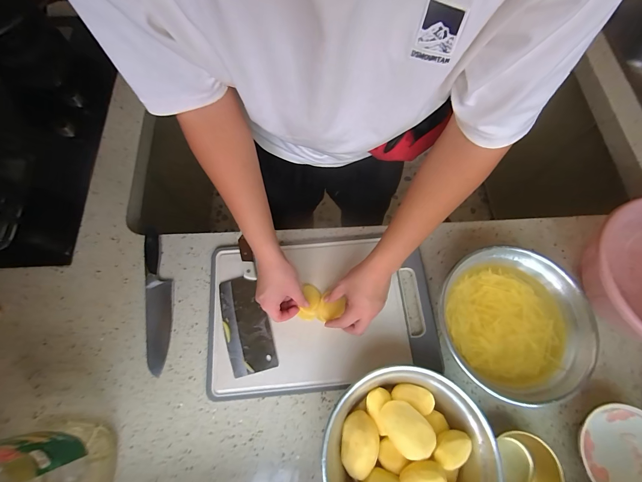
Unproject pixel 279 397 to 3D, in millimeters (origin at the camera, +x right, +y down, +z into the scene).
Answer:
(-75, 283, 540)

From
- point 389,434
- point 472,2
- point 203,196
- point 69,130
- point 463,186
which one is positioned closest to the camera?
point 472,2

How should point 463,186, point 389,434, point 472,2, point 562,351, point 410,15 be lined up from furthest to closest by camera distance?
point 562,351 → point 389,434 → point 463,186 → point 410,15 → point 472,2

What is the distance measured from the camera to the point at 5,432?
51.8cm

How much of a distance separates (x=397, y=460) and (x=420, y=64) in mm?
547

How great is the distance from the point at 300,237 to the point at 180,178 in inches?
38.95

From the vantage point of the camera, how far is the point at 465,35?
248 mm

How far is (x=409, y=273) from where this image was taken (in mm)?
614

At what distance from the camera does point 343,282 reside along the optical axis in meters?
0.517

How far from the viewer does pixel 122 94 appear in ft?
2.517

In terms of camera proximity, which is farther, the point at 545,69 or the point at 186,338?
the point at 186,338

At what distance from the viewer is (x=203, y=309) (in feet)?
1.953

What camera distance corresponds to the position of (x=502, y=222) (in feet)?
2.139

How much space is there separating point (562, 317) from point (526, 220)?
219mm

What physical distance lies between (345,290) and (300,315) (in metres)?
0.114

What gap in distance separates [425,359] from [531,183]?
0.848 meters

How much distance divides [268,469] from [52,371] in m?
0.433

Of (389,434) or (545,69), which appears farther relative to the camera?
(389,434)

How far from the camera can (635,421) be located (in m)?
0.503

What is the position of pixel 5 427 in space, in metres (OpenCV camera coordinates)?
(-0.550, 0.325, 0.523)

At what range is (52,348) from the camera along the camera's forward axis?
0.559 meters

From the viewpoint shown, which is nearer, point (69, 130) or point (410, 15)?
point (410, 15)

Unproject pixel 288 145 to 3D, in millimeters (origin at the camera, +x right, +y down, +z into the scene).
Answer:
(-63, -182, 575)
